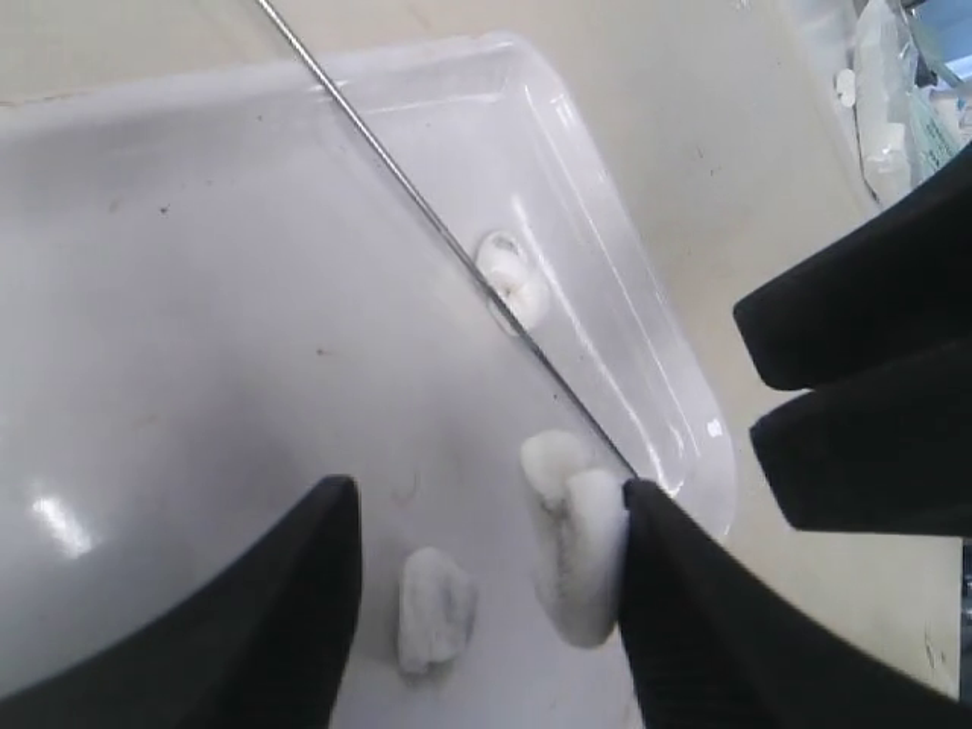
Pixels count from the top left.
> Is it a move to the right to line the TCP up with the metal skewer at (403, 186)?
No.
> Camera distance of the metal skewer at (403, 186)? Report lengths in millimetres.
~202 mm.
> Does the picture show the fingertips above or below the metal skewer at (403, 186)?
Below.
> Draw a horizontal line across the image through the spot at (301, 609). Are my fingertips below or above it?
Above.
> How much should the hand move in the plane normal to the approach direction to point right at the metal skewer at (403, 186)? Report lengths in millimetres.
Left 24 mm / up 37 mm.
